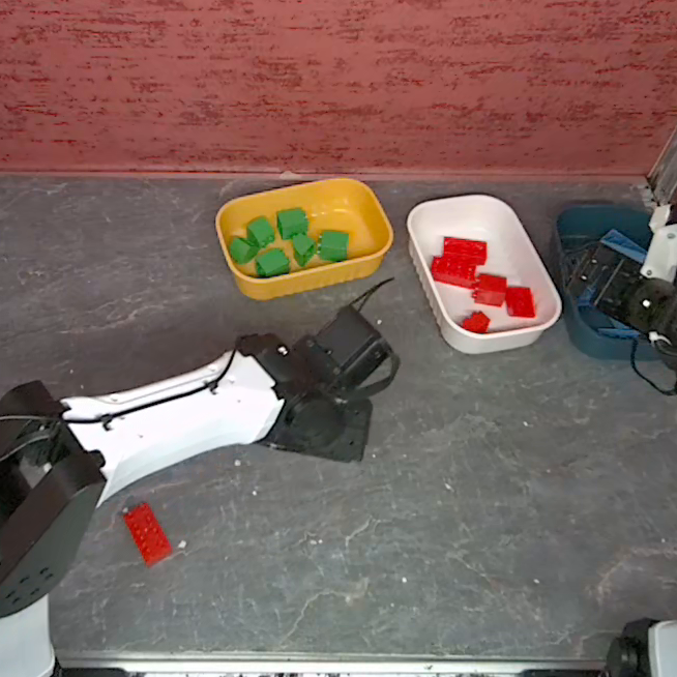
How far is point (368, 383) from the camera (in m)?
1.005
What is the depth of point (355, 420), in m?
0.783
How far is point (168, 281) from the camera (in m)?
1.110
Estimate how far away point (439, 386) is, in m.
1.001
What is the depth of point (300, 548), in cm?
86.5
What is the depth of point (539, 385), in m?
1.003
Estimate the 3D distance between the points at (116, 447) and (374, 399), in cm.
55.6
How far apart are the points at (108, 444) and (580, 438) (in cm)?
69.3
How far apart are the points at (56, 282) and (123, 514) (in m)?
0.377
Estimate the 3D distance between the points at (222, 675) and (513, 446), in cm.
43.9
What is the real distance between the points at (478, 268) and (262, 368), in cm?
58.0
